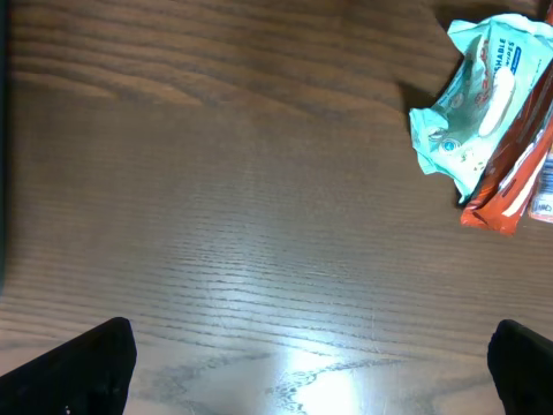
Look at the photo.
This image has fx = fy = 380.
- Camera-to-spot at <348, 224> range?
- Maybe 275 millimeters.
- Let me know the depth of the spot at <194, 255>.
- Depth: 283 millimeters.
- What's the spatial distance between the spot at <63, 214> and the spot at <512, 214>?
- They're about 321 millimeters apart.
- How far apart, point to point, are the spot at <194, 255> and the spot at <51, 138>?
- approx 128 millimeters
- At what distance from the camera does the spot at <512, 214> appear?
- About 251 millimeters from the camera.
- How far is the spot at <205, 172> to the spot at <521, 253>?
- Around 247 millimeters.
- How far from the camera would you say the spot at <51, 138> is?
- Roughly 276 millimeters.
